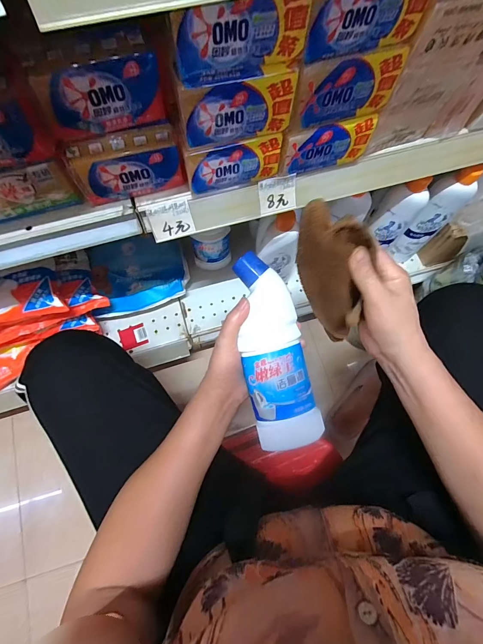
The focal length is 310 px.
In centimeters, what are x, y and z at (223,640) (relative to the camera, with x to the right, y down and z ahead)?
(-1.1, 19.5, 19.3)

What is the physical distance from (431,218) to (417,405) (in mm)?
416

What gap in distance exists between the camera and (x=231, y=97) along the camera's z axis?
282 mm

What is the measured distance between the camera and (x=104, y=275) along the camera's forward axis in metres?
0.638

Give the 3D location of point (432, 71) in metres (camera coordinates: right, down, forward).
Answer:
(0.194, -0.255, 0.319)

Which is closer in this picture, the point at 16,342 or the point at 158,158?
the point at 158,158

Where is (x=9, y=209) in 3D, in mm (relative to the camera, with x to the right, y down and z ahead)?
(-257, -125, 348)

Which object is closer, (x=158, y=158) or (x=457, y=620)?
(x=457, y=620)

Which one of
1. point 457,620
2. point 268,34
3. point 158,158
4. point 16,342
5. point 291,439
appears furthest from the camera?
point 16,342

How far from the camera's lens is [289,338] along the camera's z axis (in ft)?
1.224

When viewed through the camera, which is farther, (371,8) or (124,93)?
(124,93)

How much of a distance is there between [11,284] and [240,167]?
419 millimetres

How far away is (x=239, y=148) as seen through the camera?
0.338 m

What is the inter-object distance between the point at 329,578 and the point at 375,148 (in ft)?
1.492

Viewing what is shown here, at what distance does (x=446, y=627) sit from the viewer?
20.2 cm

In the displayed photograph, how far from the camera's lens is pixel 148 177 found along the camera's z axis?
356mm

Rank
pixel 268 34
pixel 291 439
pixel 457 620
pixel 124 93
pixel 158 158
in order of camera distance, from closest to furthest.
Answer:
pixel 457 620
pixel 268 34
pixel 124 93
pixel 158 158
pixel 291 439

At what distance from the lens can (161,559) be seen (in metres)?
0.309

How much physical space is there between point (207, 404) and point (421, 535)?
0.253 m

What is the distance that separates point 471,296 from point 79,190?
1.679ft

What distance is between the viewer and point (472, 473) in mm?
301

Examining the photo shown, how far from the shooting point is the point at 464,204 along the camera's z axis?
21.20 inches

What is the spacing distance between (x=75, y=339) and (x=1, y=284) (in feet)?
0.683
